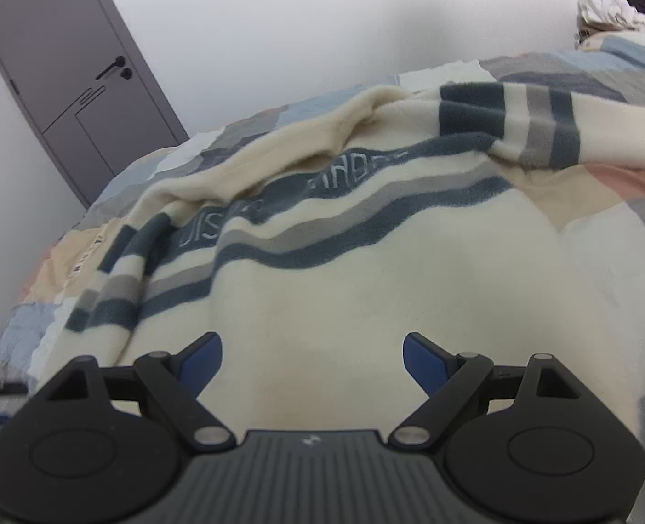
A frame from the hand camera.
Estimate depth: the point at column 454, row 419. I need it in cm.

Roughly 6.4 centimeters.

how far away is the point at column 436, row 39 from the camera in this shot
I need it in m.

Roughly 0.955 meters.

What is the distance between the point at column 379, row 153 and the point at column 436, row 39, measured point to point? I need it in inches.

Roughly 36.1 inches.

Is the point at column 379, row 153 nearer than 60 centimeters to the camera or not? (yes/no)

Yes.

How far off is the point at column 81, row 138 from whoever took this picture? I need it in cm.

Roughly 127.6 centimeters.

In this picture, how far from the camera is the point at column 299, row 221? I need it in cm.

Roughly 33.4 centimeters.

